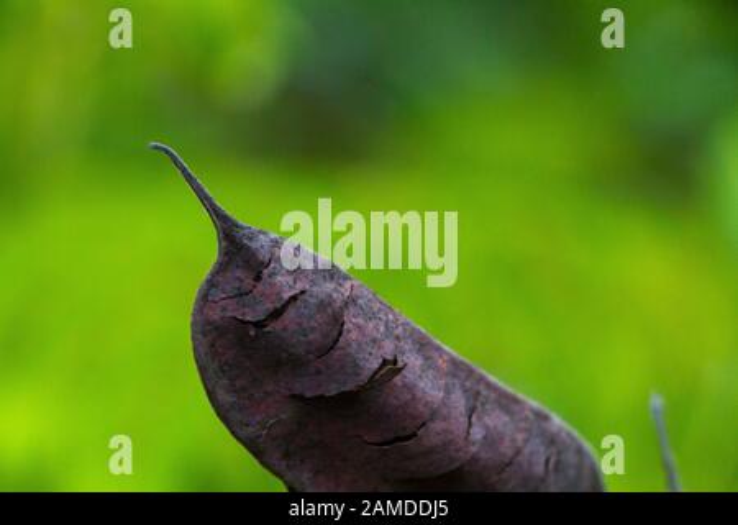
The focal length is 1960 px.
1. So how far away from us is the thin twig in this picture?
Around 8.5in
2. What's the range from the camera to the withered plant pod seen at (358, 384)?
Around 7.9in
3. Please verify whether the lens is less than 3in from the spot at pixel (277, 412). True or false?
False
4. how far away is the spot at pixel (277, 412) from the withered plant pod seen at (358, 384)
Around 0.4in
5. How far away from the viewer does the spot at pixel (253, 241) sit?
Around 7.6in
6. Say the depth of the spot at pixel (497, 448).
Around 8.4in
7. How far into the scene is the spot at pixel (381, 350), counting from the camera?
Around 7.8in
